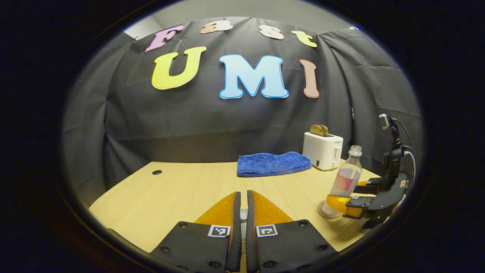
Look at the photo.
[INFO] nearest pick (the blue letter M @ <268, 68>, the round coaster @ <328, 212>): the round coaster
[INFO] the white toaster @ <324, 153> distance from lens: 460 millimetres
